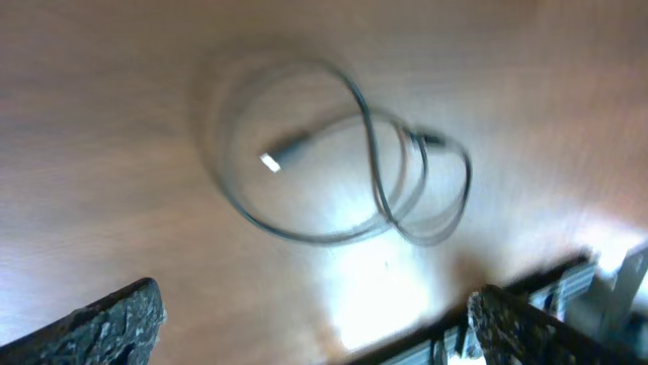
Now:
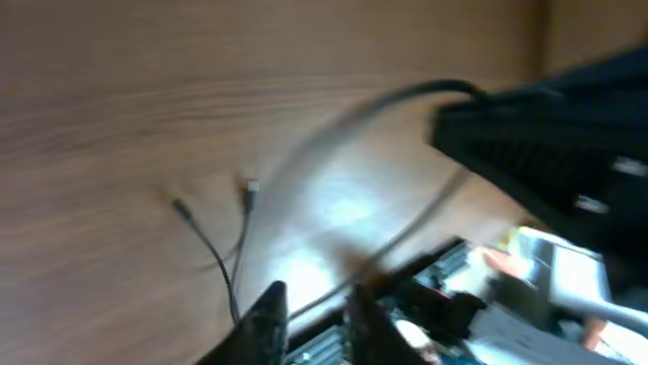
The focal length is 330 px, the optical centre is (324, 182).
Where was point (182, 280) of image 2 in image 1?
[280, 284]
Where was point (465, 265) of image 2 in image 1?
[586, 286]
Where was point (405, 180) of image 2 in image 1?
[547, 184]
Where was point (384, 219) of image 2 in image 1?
[509, 227]
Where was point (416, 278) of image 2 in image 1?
[531, 295]
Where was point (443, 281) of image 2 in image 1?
[557, 301]
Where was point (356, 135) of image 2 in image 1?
[509, 124]
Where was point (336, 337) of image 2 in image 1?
[427, 349]
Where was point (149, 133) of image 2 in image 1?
[264, 112]
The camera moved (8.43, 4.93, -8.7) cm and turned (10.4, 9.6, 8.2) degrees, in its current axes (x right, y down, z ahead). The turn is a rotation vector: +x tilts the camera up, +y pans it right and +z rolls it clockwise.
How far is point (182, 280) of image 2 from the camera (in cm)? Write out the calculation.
In image 1: (280, 284)
Lens distortion: small
Without the rotation = (280, 284) rotated by (-10.4, -9.6, -8.2) degrees = (238, 370)
Shift in y = 370 - 280 = 90 px
Pixels from centre = 370 - 182 = 188 px
Depth = (focal length · move down - pixels from centre · move ahead) / shift = (330 · 4.93 - 188 · (-8.7)) / 90 = (1626.9 - (-1635.6)) / 90 = 3262.5 / 90 = 36.2 cm
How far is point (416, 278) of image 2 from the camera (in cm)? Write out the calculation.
In image 1: (531, 295)
Lens distortion: small
Without the rotation = (531, 295) rotated by (-10.4, -9.6, -8.2) degrees = (489, 325)
Shift in x = 489 - 416 = 73 px
Pixels from centre = 489 - 324 = 165 px
Depth = (focal length · move right - pixels from centre · move ahead) / shift = (330 · 8.43 - 165 · (-8.7)) / 73 = (2781.9 - (-1435.5)) / 73 = 4217.4 / 73 = 57.8 cm
